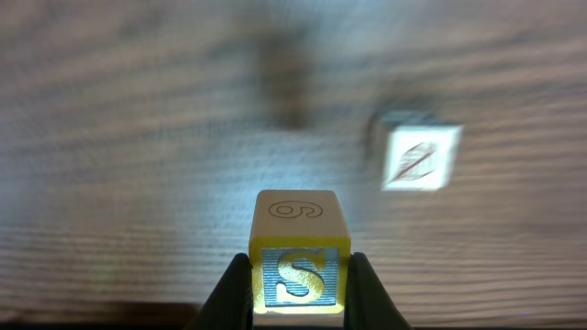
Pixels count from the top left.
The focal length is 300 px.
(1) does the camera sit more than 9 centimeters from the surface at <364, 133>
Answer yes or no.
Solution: Yes.
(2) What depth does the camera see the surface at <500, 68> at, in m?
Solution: 0.150 meters.
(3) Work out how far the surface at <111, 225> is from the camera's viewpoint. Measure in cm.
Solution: 18.0 centimeters.
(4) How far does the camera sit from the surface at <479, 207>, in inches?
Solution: 7.2 inches.
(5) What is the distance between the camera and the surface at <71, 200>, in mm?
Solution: 172 millimeters.
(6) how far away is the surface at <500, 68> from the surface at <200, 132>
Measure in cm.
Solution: 15.8 centimeters.
